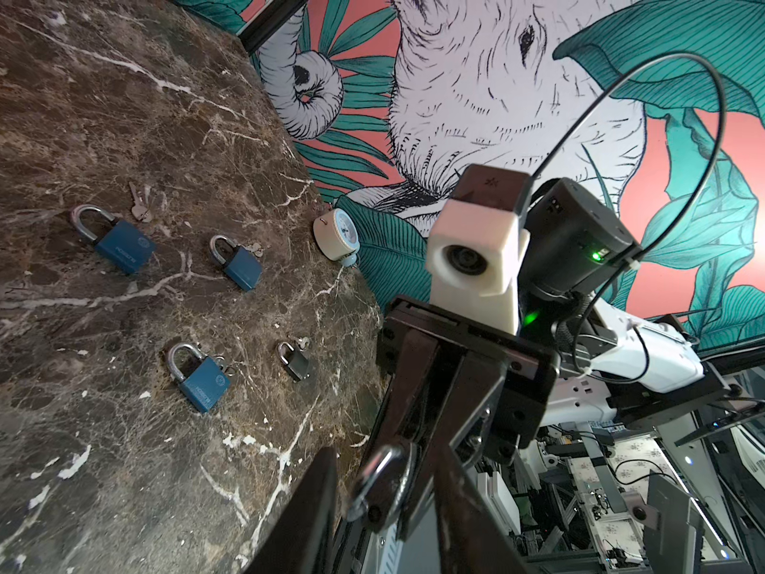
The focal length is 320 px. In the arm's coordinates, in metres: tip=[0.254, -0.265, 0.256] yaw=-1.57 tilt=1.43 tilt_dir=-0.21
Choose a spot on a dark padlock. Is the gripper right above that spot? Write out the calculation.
Dark padlock: pixel (296, 363)
Where the gripper would land: (18, 571)
Offset right in the picture ≈ 0.155 m
Offset up in the picture ≈ 0.216 m
Picture right, in the arm's axes = (cos(yaw), sin(yaw)) = (cos(-1.57), sin(-1.57)) = (0.001, -1.000)
Picture up, in the arm's axes = (-sin(yaw), cos(yaw)) = (1.000, 0.001)
Move = offset right · picture right + offset up · picture up = 0.155 · (0.001, -1.000) + 0.216 · (1.000, 0.001) = (0.216, -0.155) m
Goal = tip + move = (0.254, -0.265) + (0.216, -0.155) = (0.470, -0.420) m
Distance to move = √(0.216² + (-0.155)²) = 0.266 m
Lined up (within 0.02 m)? 0.266 ≥ 0.02, so no
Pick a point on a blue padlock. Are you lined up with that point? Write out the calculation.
Blue padlock: pixel (245, 270)
Where the gripper would land: (18, 571)
Offset right in the picture ≈ 0.038 m
Offset up in the picture ≈ 0.275 m
Picture right, in the arm's axes = (cos(yaw), sin(yaw)) = (cos(-1.57), sin(-1.57)) = (0.001, -1.000)
Picture up, in the arm's axes = (-sin(yaw), cos(yaw)) = (1.000, 0.001)
Move = offset right · picture right + offset up · picture up = 0.038 · (0.001, -1.000) + 0.275 · (1.000, 0.001) = (0.275, -0.038) m
Goal = tip + move = (0.254, -0.265) + (0.275, -0.038) = (0.529, -0.303) m
Distance to move = √(0.275² + (-0.038)²) = 0.278 m
Lined up (within 0.02 m)? 0.278 ≥ 0.02, so no
